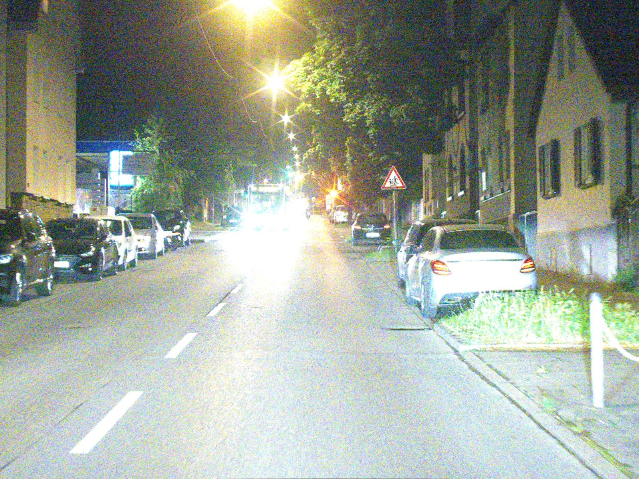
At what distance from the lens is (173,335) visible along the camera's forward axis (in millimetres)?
17793

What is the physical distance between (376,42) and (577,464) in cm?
3354

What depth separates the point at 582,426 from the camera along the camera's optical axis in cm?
1006

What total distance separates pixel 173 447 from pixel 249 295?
16922 millimetres

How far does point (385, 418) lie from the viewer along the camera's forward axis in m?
10.6

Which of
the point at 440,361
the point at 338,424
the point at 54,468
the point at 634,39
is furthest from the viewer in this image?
the point at 634,39

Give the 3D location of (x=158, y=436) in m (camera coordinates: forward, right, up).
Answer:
(9.84, -1.15, -1.40)

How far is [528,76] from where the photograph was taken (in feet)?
127

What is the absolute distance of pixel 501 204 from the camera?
4495 cm

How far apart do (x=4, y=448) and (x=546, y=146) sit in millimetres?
30919

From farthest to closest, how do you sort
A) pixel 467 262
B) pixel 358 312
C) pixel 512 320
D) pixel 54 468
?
pixel 358 312 > pixel 467 262 > pixel 512 320 > pixel 54 468

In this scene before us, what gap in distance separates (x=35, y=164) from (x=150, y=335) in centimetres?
2644

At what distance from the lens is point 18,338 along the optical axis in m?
17.9

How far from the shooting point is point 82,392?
1224 cm

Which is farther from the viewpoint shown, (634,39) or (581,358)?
(634,39)

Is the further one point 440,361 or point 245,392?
point 440,361

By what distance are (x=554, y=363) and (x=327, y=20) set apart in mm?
28861

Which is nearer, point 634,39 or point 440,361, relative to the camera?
point 440,361

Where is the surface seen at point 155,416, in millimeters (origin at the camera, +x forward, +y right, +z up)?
(10665, -1272, -1365)

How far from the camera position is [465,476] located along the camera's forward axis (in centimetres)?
833

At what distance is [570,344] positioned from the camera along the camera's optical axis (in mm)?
15749

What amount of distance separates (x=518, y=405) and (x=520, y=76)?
99.5 ft

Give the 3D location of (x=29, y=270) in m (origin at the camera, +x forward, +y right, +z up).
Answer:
(23.61, -4.99, -0.53)
